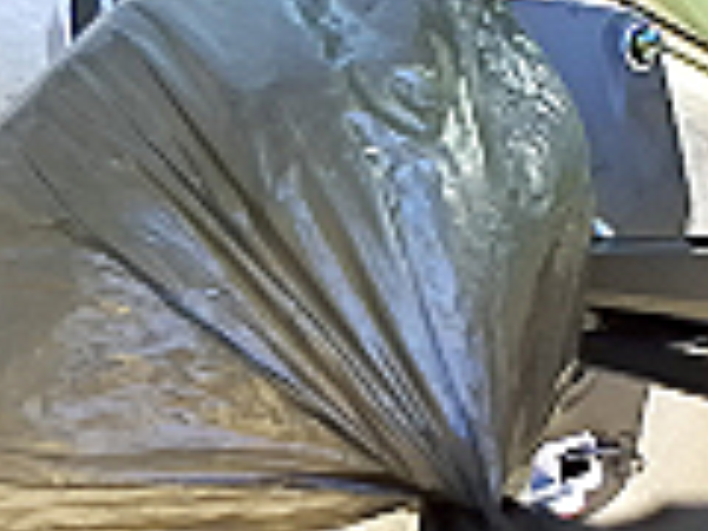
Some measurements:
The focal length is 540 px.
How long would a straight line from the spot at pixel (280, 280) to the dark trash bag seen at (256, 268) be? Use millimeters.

7 millimeters.

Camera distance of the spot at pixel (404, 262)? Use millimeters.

133 millimeters.

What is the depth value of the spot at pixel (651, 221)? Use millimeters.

573 millimeters.

